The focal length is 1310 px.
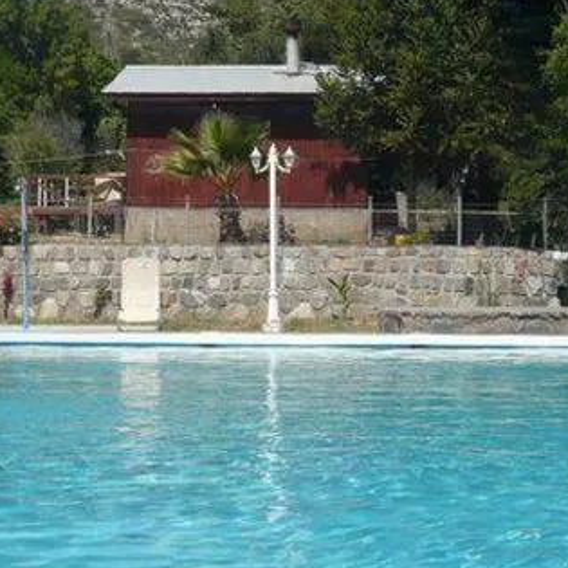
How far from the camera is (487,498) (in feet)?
27.2

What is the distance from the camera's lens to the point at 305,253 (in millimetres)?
23297

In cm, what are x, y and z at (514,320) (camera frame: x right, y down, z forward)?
(347, 54, 1975)

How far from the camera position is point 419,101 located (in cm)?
2472

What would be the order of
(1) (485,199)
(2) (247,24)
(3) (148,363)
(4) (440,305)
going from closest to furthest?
(3) (148,363) → (4) (440,305) → (1) (485,199) → (2) (247,24)

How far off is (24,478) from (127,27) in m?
70.5

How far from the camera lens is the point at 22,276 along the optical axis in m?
23.0

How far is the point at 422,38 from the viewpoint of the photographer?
975 inches

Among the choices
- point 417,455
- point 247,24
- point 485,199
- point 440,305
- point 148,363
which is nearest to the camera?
point 417,455

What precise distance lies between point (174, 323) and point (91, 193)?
5581 mm

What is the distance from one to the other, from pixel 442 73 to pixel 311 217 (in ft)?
15.4

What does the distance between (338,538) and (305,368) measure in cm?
911

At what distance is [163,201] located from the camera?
93.5 ft

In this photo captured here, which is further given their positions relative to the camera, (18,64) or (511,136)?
(18,64)

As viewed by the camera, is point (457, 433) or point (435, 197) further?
point (435, 197)

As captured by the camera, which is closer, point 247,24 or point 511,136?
point 511,136

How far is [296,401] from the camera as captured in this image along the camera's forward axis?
43.1ft

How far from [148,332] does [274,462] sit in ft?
33.5

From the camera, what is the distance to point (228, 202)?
25.2m

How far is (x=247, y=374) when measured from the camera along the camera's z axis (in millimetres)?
15709

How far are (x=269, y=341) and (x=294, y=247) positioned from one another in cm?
499

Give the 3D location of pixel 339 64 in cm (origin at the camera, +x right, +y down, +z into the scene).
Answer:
(109, -428, 2540)

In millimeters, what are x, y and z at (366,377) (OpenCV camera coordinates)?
(960, 1082, 15263)
